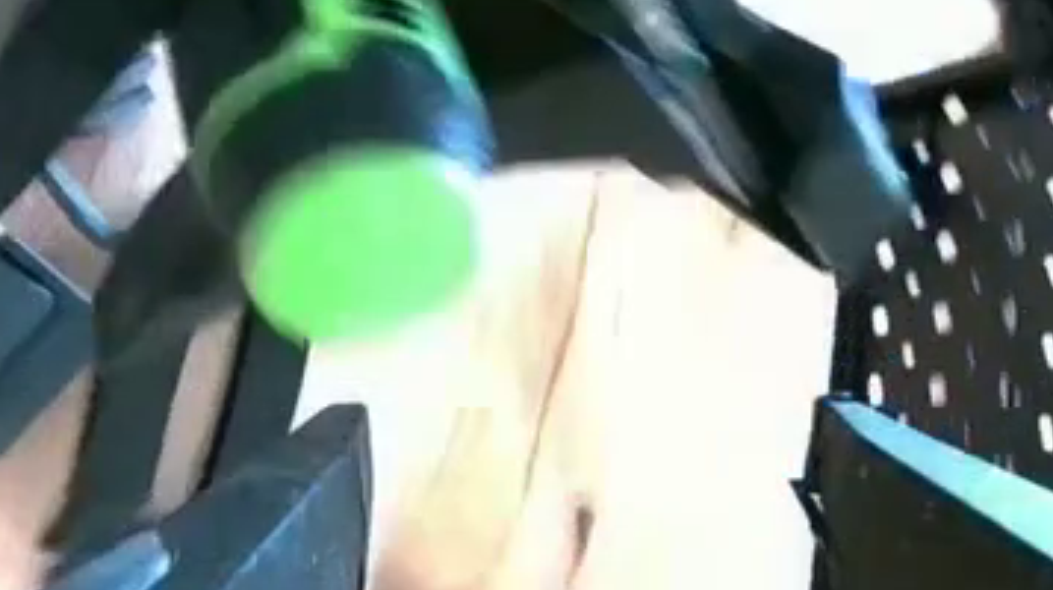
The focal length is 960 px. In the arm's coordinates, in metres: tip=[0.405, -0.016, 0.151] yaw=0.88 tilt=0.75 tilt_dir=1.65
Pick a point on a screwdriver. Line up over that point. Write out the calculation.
Screwdriver: at (346, 216)
Where the gripper would land: (206, 427)
Gap right in the picture ≈ -0.037 m (measured parallel to the ground, though from here the point appears right of the landing spot)
Gap up in the picture ≈ 0.020 m
Picture right, in the arm's axes = (cos(yaw), sin(yaw)) = (cos(0.88), sin(0.88)) = (0.637, 0.771)
Picture up, in the arm's axes = (-sin(yaw), cos(yaw)) = (-0.771, 0.637)
Move = gap right × picture right + gap up × picture up = -0.037 × (0.637, 0.771) + 0.020 × (-0.771, 0.637) = (-0.039, -0.016) m
New position = tip + move = (0.405, -0.016) + (-0.039, -0.016) = (0.366, -0.032) m
Length of the move = √((-0.039)² + (-0.016)²) = 0.042 m
Lined up before the move (within 0.02 m)? 0.042 ≥ 0.02, so no
